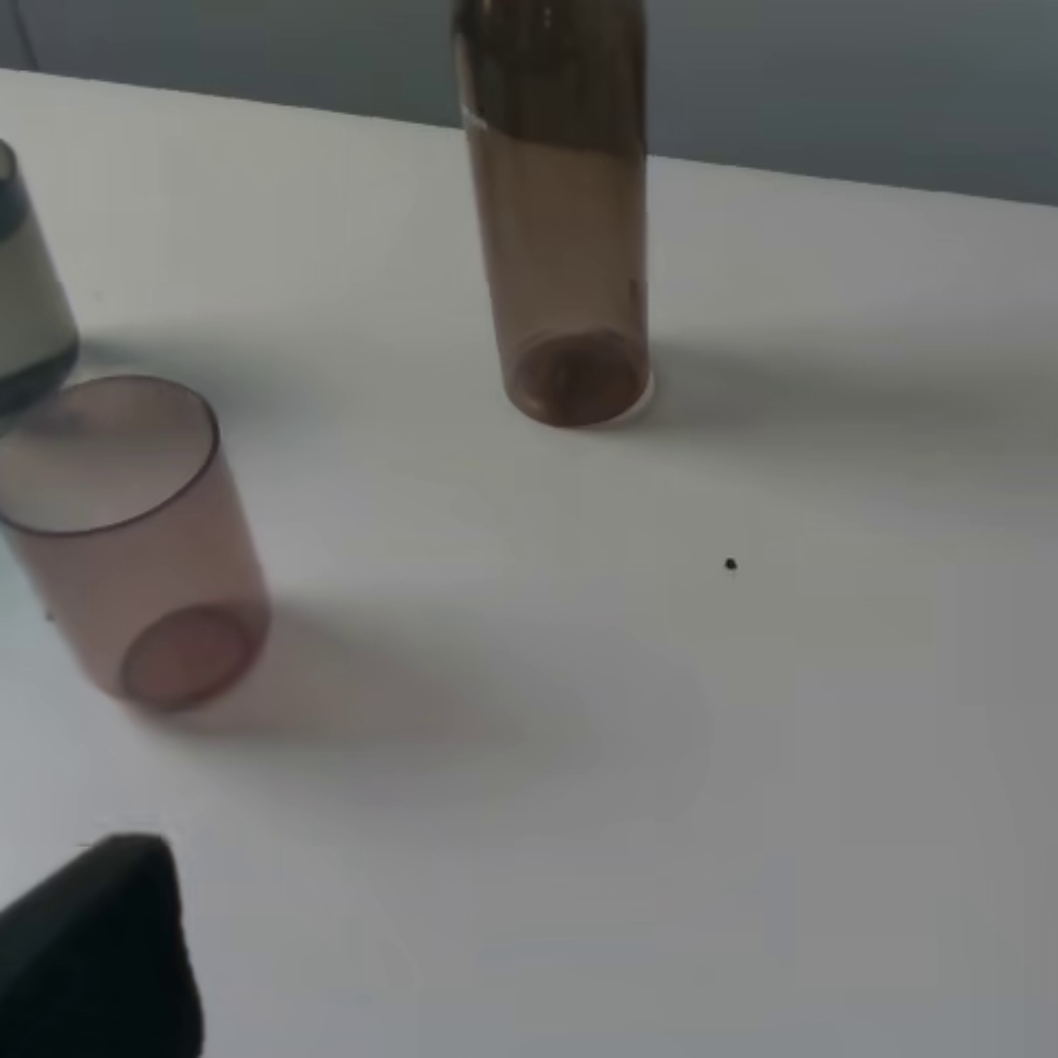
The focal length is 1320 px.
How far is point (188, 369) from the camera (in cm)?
57.6
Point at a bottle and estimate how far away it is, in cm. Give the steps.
Pixel: (560, 210)
Endpoints: (478, 214), (645, 211)
Span in the image = √((645 - 478)² + (214 - 211)²) = 167 px
Real span ≈ 6.2 cm
Distance = focal length × real span / span in the image = 1320 × 6.2 / 167 = 49.0 cm
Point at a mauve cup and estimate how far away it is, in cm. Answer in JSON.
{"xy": [126, 534], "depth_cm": 39.5}
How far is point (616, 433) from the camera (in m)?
0.54
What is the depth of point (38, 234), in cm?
53.4
